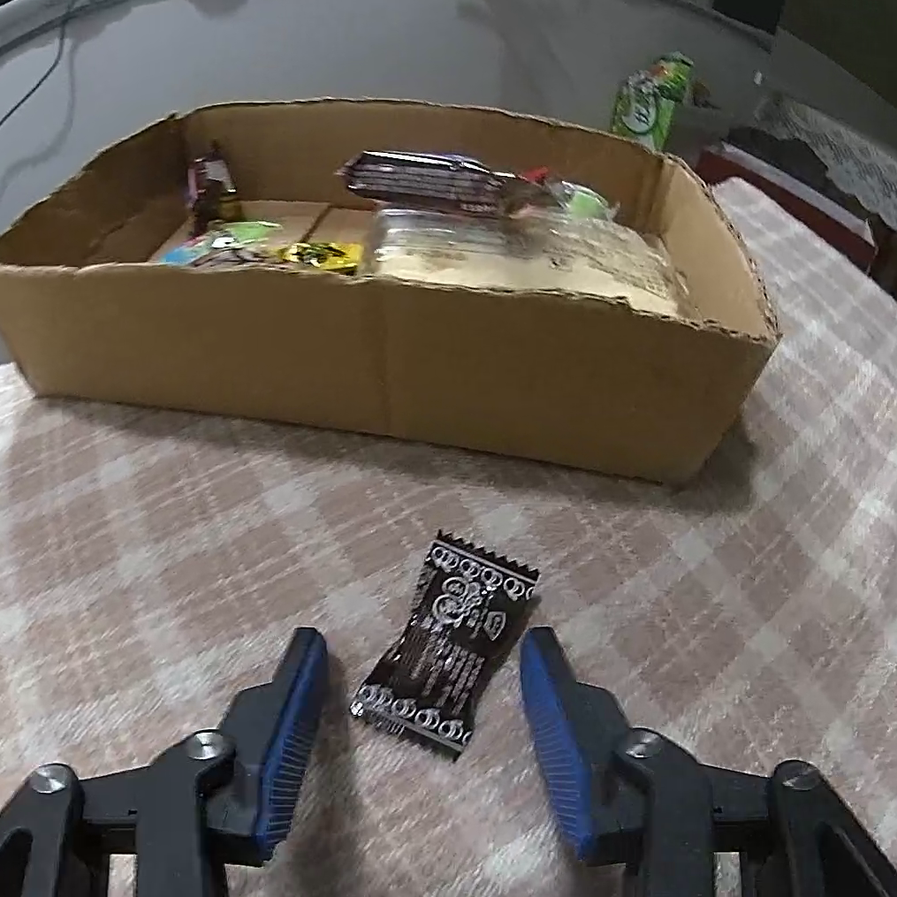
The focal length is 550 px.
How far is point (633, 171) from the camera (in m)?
0.22
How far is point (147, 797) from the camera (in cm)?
6.3
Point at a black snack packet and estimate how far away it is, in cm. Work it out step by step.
Location: (449, 649)
Edge pixels: (402, 737), (493, 551)
Size in the image = √((493 − 402)² + (737 − 551)²) = 207 px
Physical size ≈ 5.1 cm
Distance from the camera = focal length × physical size ÷ size in the image = 550 × 5.1 ÷ 207 = 13.6 cm
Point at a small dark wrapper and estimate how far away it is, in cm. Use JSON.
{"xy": [210, 180], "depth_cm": 19.8}
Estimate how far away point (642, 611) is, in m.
0.14
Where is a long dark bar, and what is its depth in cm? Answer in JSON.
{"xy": [427, 178], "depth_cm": 16.4}
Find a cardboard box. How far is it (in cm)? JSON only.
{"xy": [383, 357], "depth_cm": 13.6}
